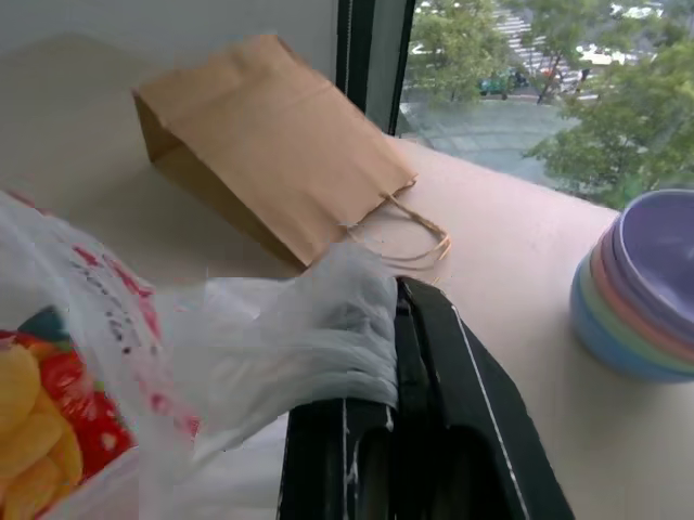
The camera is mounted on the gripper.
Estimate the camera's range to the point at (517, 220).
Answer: It's about 404 mm away.
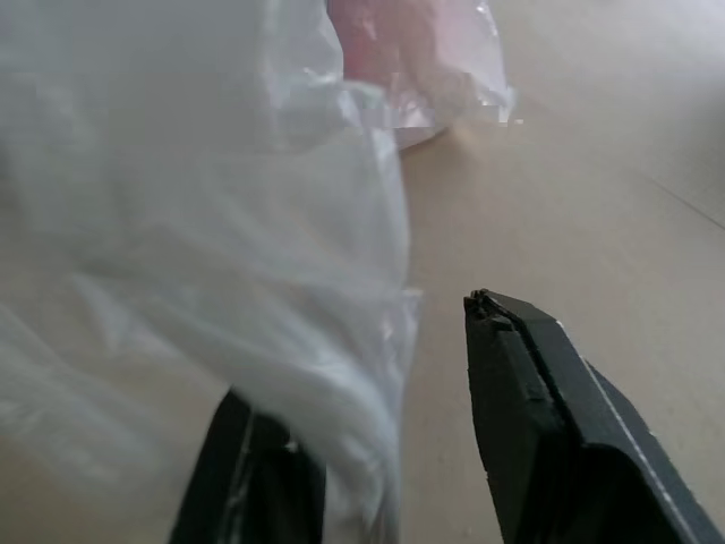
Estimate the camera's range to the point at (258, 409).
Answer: It's about 67 mm away.
